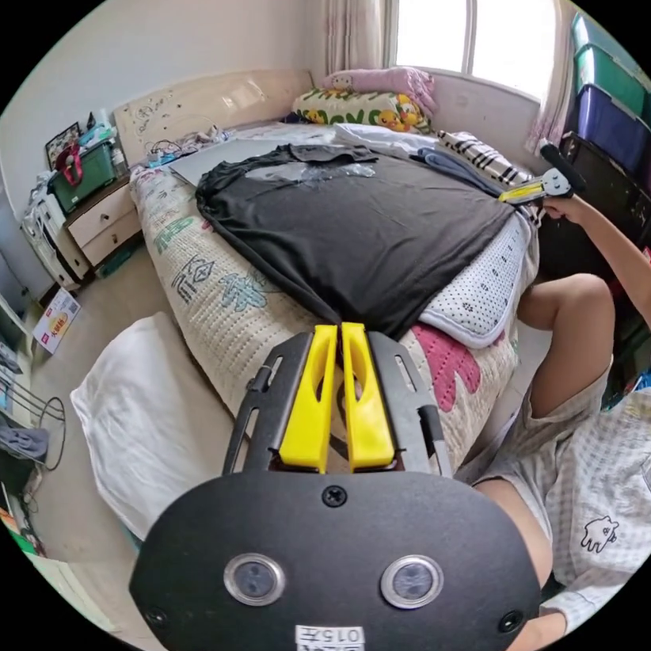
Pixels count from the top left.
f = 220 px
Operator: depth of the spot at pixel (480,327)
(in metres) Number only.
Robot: 0.194
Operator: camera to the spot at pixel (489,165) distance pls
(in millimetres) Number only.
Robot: 473
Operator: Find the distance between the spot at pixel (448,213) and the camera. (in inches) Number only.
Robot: 13.3
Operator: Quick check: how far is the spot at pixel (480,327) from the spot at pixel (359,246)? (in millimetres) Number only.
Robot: 176
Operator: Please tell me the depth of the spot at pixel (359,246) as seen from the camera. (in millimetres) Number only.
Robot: 276
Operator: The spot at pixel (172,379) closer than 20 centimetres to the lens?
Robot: Nope.
